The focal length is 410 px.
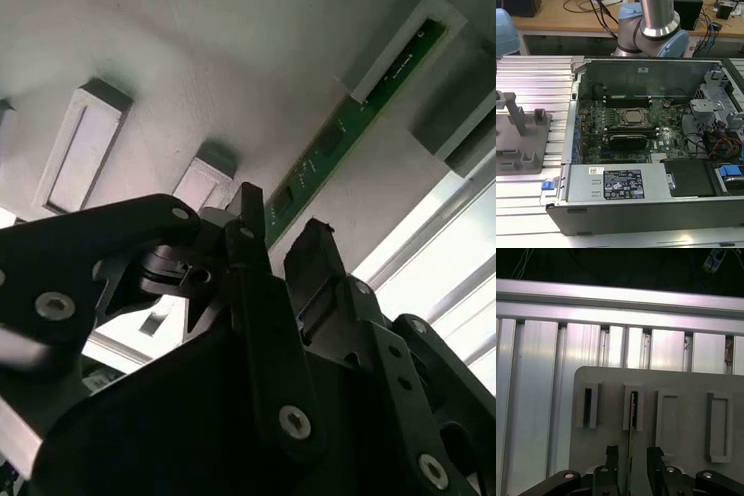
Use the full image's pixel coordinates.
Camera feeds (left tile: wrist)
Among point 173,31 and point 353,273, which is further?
point 353,273

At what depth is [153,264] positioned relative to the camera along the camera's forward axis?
0.347 feet

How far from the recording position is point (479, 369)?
0.234 metres

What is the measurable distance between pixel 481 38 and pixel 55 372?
162 millimetres

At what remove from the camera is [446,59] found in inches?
5.60

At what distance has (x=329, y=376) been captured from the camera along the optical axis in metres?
0.086

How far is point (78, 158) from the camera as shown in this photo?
0.159 metres

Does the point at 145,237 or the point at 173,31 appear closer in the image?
the point at 145,237

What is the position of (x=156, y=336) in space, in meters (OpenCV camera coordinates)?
(-0.052, 0.050, 0.234)

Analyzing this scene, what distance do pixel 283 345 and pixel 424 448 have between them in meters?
0.030

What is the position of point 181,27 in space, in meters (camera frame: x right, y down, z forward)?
(-0.023, -0.077, 0.141)

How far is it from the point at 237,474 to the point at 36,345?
3.6 centimetres

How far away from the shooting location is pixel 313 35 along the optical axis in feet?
0.462

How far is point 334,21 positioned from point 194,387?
12.8 centimetres

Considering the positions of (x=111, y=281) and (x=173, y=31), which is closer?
(x=111, y=281)

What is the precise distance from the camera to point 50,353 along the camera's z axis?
64 mm

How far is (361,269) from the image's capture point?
20.0cm

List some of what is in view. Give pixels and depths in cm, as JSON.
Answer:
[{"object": "grey plate", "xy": [182, 83], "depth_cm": 15.1}]
